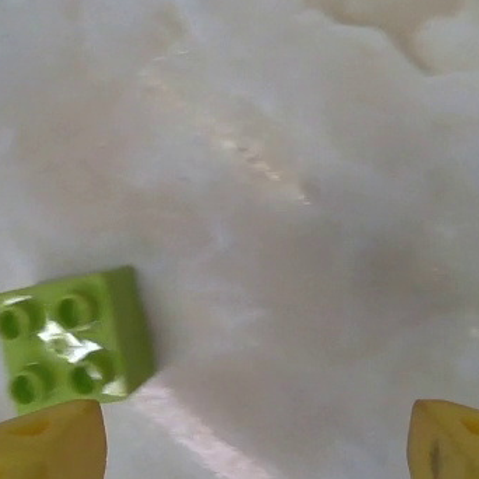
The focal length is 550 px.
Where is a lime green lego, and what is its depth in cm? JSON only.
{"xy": [74, 339], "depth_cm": 13.4}
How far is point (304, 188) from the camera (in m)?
0.143
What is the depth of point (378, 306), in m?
0.141
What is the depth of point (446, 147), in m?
0.137
